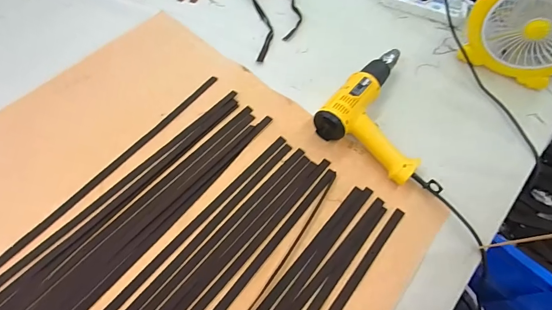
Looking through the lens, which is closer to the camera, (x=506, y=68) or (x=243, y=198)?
(x=243, y=198)

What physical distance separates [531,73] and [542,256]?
23.95 inches

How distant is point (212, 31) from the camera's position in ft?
2.616

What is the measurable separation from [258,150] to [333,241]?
0.211 metres

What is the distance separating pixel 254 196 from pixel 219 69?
0.313 metres

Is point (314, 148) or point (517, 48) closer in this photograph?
point (314, 148)

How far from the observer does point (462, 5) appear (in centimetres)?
85.7

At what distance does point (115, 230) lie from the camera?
54.6 centimetres

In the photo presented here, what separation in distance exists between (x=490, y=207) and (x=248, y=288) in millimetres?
449

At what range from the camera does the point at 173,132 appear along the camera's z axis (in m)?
0.646

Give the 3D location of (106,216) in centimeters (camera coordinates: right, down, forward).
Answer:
(-29.0, 10.6, 55.6)

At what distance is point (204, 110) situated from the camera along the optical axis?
681mm

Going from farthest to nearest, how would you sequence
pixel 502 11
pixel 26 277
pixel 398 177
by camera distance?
pixel 502 11
pixel 398 177
pixel 26 277

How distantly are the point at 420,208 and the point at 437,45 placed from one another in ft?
1.486

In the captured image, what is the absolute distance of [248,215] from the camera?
1.902 feet

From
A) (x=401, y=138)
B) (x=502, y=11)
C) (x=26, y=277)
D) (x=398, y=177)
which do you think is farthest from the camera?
(x=502, y=11)

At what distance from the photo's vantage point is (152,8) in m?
0.825

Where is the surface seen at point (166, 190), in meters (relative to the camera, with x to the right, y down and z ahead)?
(-0.197, 0.064, 0.588)

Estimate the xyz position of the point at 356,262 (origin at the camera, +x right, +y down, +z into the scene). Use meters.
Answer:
(0.127, 0.171, 0.549)

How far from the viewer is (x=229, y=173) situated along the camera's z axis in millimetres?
611

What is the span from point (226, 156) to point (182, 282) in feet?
0.764

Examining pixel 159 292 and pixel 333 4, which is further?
pixel 333 4

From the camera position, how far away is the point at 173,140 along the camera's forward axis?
63.8 cm
